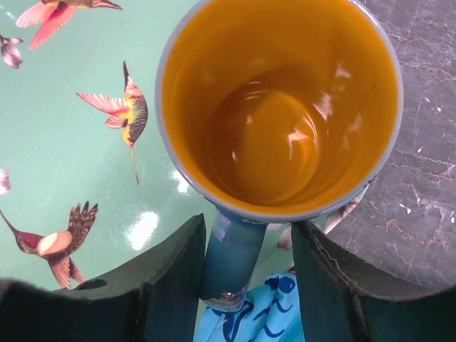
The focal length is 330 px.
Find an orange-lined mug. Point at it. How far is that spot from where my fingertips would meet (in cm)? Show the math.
Where the fingertips would meet: at (247, 221), depth ≈ 15.0 cm
Orange-lined mug: at (280, 88), depth ≈ 14.3 cm
Ahead = object depth - fingertip depth = 14.3 - 15.0 = -0.7 cm
Right of the fingertips ≈ 1.4 cm
Down from the fingertips ≈ -5.8 cm
Total distance = sqrt(ahead^2 + right^2 + down^2) = sqrt((-0.7)^2 + 1.4^2 + (-5.8)^2) = 6.0 cm
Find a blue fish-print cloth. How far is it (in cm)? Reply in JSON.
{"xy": [249, 337], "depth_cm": 19.0}
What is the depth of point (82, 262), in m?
0.219
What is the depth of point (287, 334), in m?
0.198
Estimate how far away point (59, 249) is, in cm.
22.0
